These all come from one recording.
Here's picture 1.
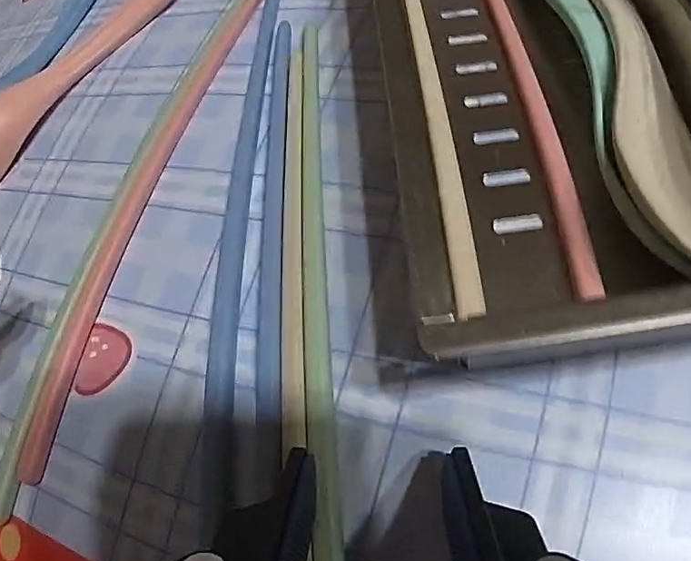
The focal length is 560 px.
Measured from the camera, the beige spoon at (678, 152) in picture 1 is 13.1 centimeters away.
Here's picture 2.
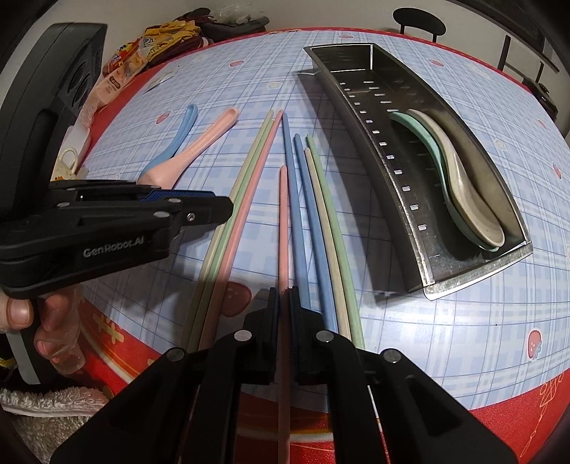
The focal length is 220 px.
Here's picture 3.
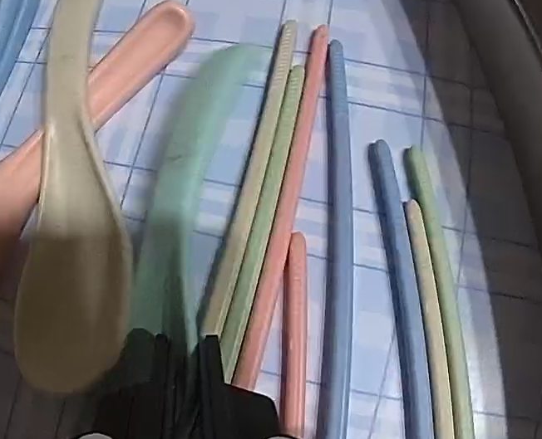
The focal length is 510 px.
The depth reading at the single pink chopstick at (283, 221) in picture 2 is 15.0 centimeters.
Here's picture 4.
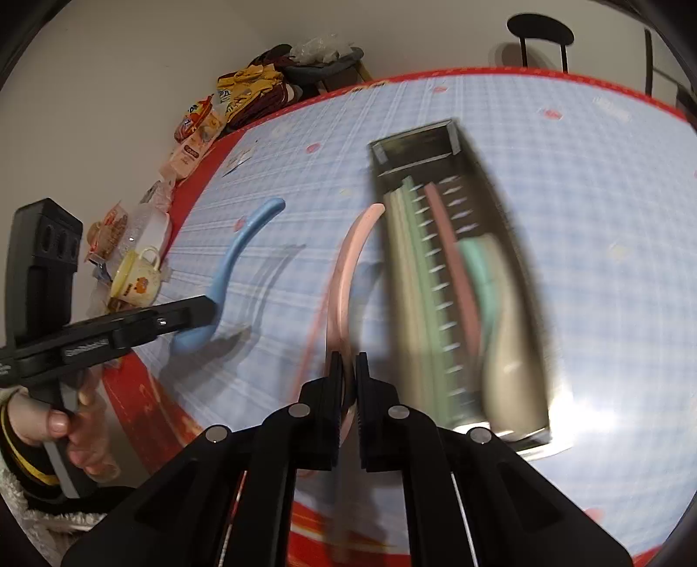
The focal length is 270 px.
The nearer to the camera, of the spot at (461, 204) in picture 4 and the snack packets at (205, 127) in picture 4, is the spot at (461, 204) in picture 4.
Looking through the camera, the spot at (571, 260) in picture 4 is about 15.3 centimeters away.
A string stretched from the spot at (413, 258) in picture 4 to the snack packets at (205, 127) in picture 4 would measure 84.3 centimeters.
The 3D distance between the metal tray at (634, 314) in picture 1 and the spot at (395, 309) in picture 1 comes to 6.8 centimeters.
